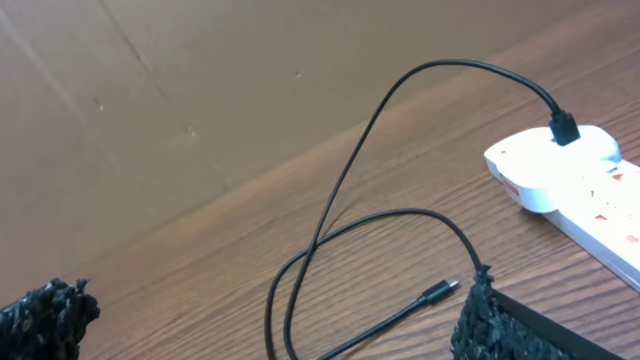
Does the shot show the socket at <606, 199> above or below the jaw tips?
above
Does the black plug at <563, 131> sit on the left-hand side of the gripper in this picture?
no
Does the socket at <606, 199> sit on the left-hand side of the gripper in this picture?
no
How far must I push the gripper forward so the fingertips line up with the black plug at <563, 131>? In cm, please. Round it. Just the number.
18
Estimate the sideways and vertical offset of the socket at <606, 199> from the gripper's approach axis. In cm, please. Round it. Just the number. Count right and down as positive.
(22, 6)
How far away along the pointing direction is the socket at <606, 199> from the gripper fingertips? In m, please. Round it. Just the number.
0.15
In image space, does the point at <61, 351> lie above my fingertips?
no
